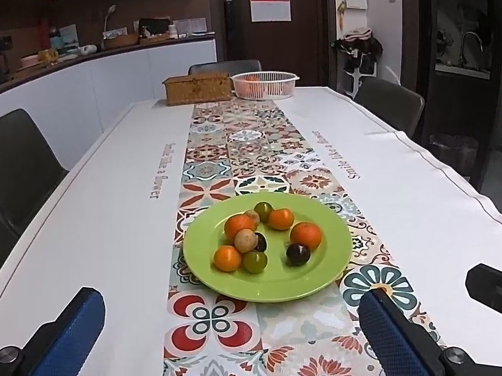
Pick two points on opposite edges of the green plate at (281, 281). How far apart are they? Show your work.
True size ≈ 21.5 cm
Edge pixels: (183, 246), (351, 246)
Size in the image = 351 - 183 = 168 px
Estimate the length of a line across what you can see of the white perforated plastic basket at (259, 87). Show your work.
True size ≈ 23.3 cm
Edge pixels: (233, 85), (294, 85)
Size in the image = 294 - 233 = 61 px
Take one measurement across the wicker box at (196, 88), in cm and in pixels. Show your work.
True size ≈ 25.3 cm
Edge pixels: (165, 91), (231, 85)
Size in the image = √((231 - 165)² + (91 - 85)²) = 66 px
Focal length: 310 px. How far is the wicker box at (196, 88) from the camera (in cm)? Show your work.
Distance = focal length × true size / size in the image = 310 × 25.3 / 66 = 118.8 cm
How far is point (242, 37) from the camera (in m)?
2.275
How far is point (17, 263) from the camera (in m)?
0.405
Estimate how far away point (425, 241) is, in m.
0.385
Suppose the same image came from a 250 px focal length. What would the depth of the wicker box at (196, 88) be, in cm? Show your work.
Distance = focal length × true size / size in the image = 250 × 25.3 / 66 = 95.8 cm
